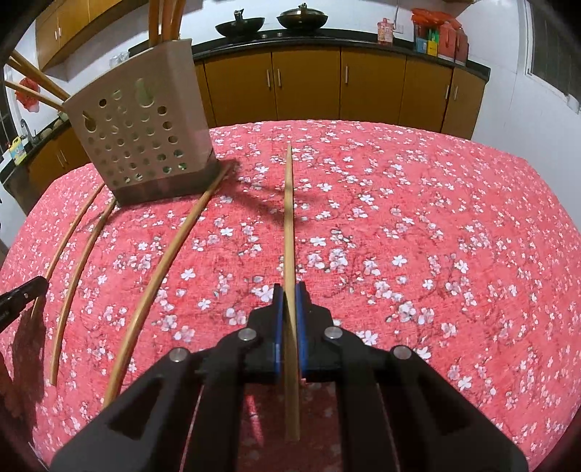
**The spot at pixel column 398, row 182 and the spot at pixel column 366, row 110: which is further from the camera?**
The spot at pixel column 366, row 110

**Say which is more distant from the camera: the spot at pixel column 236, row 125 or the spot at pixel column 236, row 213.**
The spot at pixel column 236, row 125

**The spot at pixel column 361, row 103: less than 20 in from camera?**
No

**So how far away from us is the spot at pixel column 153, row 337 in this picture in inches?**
Approximately 4.4 in

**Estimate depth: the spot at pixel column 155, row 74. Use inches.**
Approximately 4.2 in

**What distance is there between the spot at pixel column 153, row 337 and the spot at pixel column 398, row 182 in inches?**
Approximately 9.5 in

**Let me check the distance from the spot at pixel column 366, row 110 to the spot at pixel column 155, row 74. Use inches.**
Approximately 53.6 in

